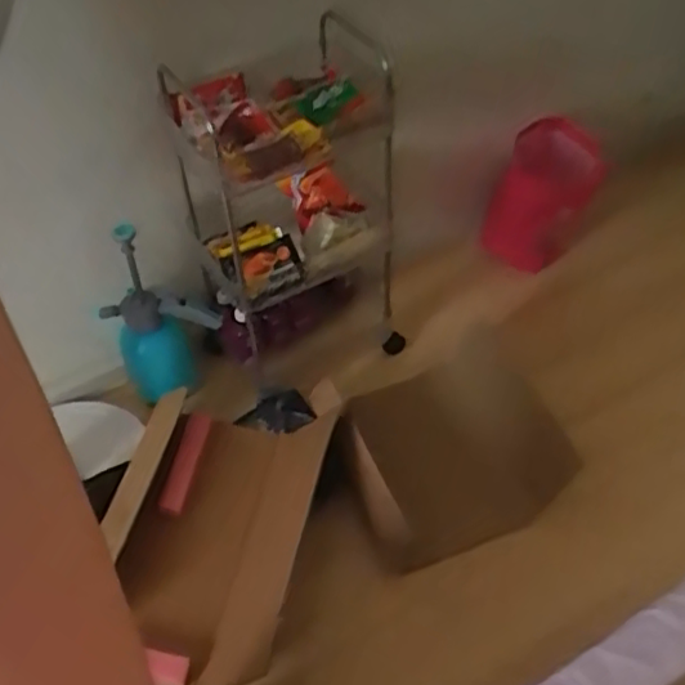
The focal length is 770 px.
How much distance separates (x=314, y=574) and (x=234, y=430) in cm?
31.3

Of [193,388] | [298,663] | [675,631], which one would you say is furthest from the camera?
[193,388]

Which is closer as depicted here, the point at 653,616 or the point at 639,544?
the point at 653,616

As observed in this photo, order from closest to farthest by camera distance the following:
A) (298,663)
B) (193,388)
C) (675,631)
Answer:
1. (675,631)
2. (298,663)
3. (193,388)

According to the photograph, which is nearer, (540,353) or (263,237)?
(263,237)

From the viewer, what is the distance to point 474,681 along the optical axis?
1.26 metres

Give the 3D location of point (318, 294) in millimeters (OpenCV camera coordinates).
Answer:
(-55, -111, 1764)

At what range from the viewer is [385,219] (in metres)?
1.41

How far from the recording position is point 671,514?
134.8cm

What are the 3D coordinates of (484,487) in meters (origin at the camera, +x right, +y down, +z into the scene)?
(0.267, 0.272, 1.449)

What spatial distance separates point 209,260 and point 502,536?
721 mm

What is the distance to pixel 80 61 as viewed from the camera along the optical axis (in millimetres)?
1190

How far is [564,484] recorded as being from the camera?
1.36 meters

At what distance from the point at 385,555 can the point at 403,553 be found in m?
0.04

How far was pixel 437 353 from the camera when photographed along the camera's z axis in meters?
1.65

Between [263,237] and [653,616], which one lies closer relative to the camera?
[653,616]

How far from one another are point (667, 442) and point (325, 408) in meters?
0.64

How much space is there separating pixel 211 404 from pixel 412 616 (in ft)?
1.78

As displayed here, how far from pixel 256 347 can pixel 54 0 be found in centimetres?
67.6

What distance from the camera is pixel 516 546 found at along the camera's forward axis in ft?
4.47

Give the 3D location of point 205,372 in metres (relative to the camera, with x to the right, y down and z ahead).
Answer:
(-0.271, 0.060, 1.516)

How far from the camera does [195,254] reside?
1388mm

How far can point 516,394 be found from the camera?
1.53 m
